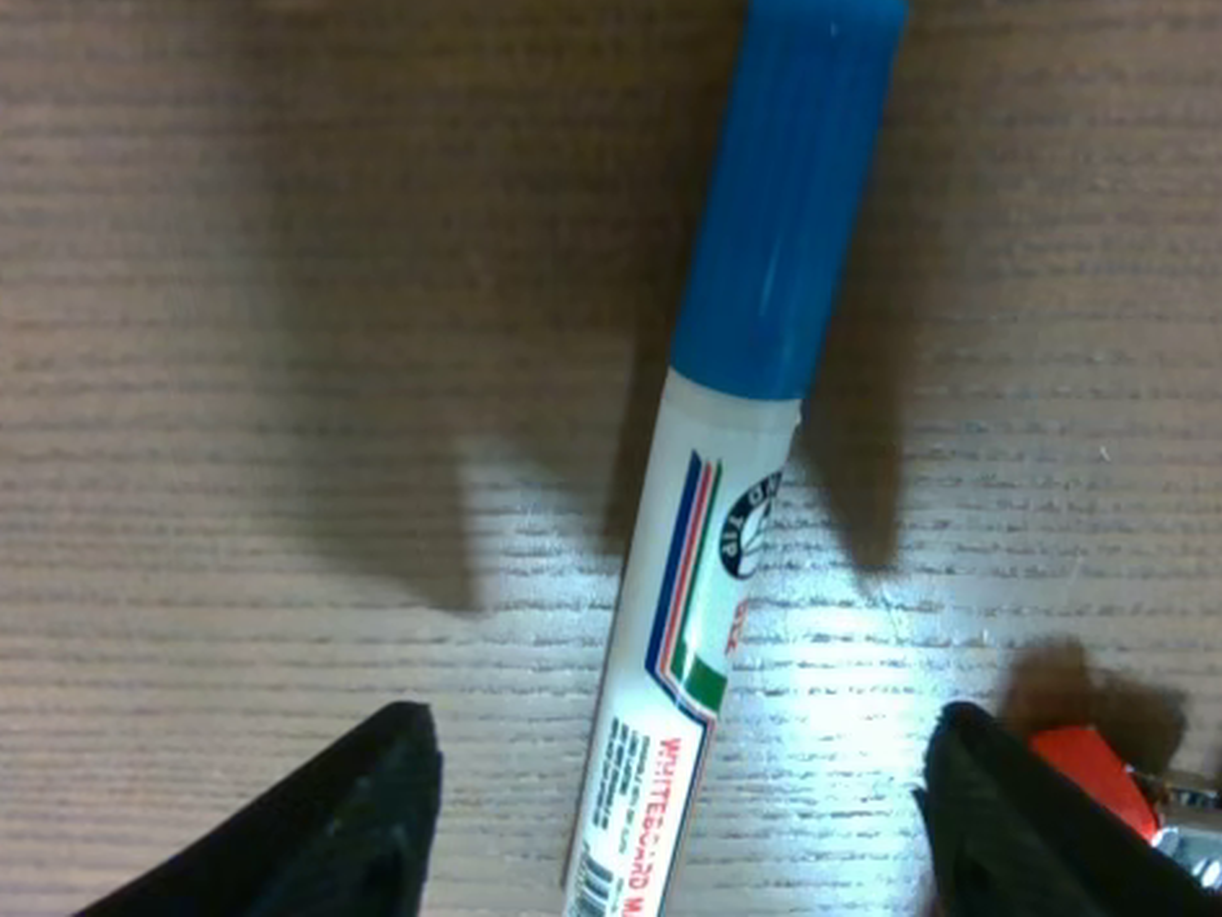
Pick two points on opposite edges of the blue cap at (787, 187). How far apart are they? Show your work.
Actual size: about 1.4 cm
Endpoints: (716, 171), (855, 202)
Apparent size = sqrt((855 - 716)^2 + (202 - 171)^2) = 142 px
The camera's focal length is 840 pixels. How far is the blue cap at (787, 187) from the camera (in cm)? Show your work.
Distance from the camera = focal length * actual size / apparent size = 840 * 1.4 / 142 = 8.3 cm
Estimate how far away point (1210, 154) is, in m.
0.089
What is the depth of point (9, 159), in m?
0.090
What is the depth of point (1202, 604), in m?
0.112
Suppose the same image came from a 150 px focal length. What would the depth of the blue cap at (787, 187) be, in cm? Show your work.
Distance from the camera = focal length * actual size / apparent size = 150 * 1.4 / 142 = 1.5 cm
